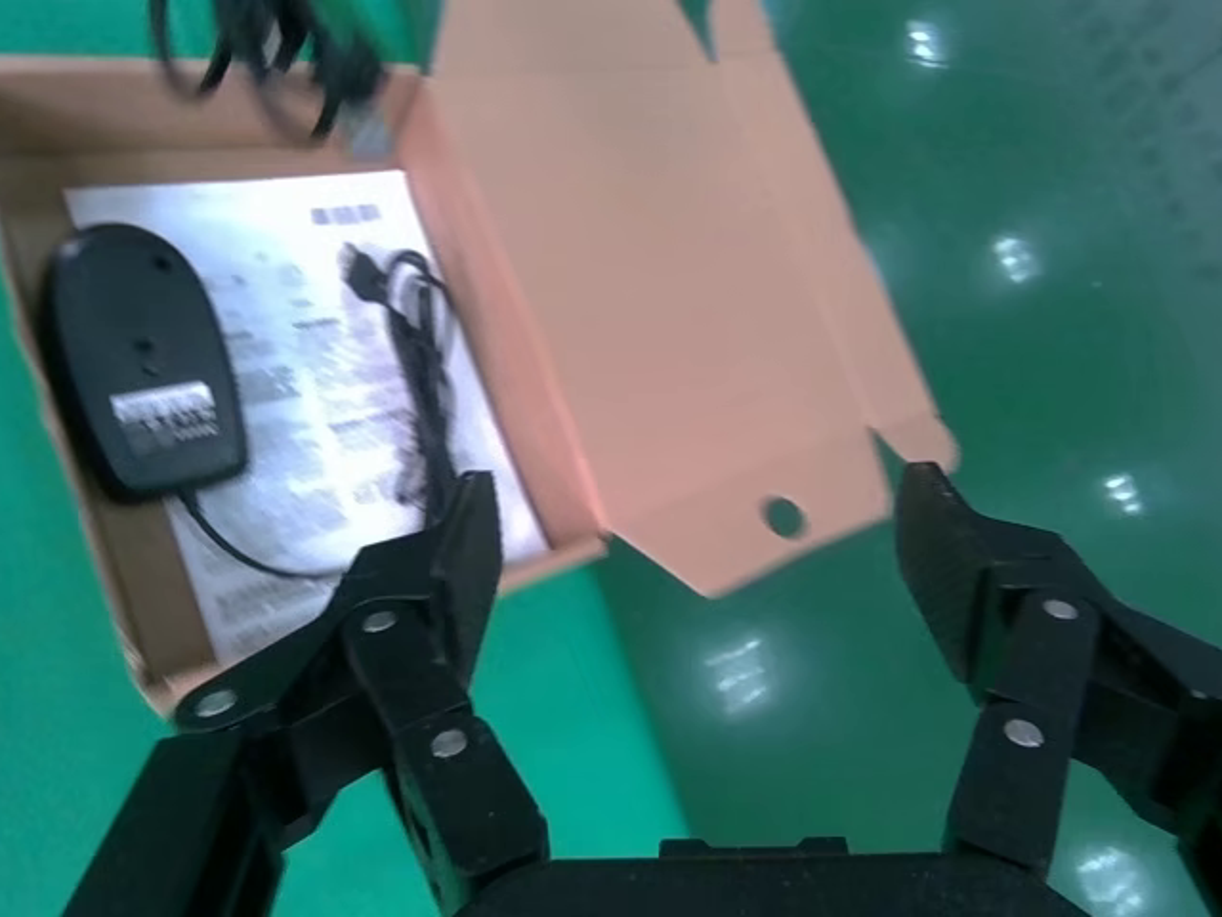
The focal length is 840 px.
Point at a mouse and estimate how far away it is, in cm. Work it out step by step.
Pixel: (134, 348)
Edge pixels: (95, 226), (177, 491)
Size in the image = √((177 - 95)² + (491 - 226)²) = 277 px
Real size ≈ 10.1 cm
Distance from the camera = focal length · real size / size in the image = 840 · 10.1 / 277 = 30.6 cm
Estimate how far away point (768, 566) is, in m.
0.413
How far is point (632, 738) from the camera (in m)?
0.384
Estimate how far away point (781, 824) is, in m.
0.415
